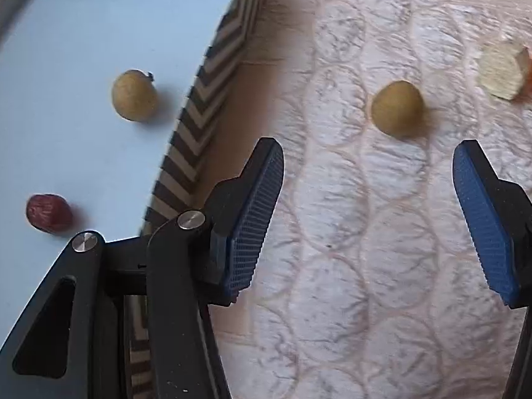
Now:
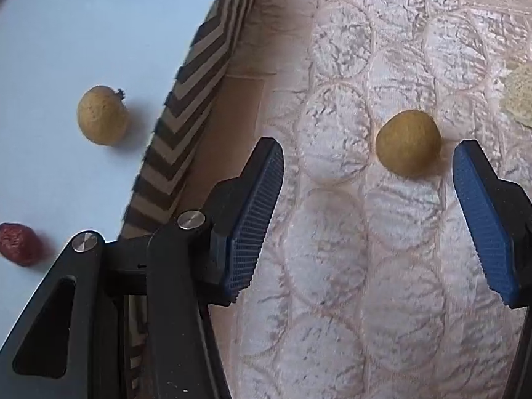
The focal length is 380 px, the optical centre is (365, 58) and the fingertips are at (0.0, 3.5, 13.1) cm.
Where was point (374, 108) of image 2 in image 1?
[368, 84]
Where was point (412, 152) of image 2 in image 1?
[400, 113]
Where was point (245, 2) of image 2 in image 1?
[257, 1]
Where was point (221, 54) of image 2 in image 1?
[238, 43]
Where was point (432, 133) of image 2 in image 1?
[417, 101]
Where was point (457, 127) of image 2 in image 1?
[438, 98]
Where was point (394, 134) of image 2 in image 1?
[385, 99]
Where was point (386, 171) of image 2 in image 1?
[380, 134]
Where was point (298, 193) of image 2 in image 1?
[306, 153]
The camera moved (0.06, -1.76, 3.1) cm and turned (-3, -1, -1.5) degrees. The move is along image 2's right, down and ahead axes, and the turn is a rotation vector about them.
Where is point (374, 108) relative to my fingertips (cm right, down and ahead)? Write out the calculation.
Same point in image 1: (368, 84)
Lens distortion: small
With the camera's turn undone = (368, 84) rotated by (3, 1, 1.5) degrees = (374, 64)
Disparity in y = 64 − 108 = -44 px
Pixels from centre = 64 − 58 = 6 px
Depth = (focal length × move down − pixels from centre × move ahead) / disparity = (380 × (-1.76) − 6 × 3.1) / (-44) = (-668.8 − 18.6) / (-44) = -687.4 / (-44) = 15.6 cm
Right of the camera = (x − centre x) × depth / focal length = (374 − 365) × 15.6 / 380 = 0.4 cm
Down from the camera = (y − centre y) × depth / focal length = (108 − 58) × 15.6 / 380 = 2.1 cm
Offset = (right, down, depth) − fingertips = (0.4, 2.1, 15.6) − (0.0, 3.5, 13.1) = (0.4, -1.4, 2.5) cm
Is that point where the fingertips would close? no
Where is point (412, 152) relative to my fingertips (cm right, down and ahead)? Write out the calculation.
Same point in image 1: (400, 113)
Lens distortion: small
With the camera's turn undone = (400, 113) rotated by (3, 1, 1.5) degrees = (405, 94)
Disparity in y = 94 − 152 = -58 px
Pixels from centre = 94 − 58 = 36 px
Depth = (focal length × move down − pixels from centre × move ahead) / disparity = (380 × (-1.76) − 36 × 3.1) / (-58) = (-668.8 − 111.6) / (-58) = -780.4 / (-58) = 13.5 cm
Right of the camera = (x − centre x) × depth / focal length = (412 − 365) × 13.5 / 380 = 1.7 cm
Down from the camera = (y − centre y) × depth / focal length = (152 − 58) × 13.5 / 380 = 3.3 cm
Offset = (right, down, depth) − fingertips = (1.7, 3.3, 13.5) − (0.0, 3.5, 13.1) = (1.7, -0.2, 0.4) cm
Is that point where the fingertips would close? yes
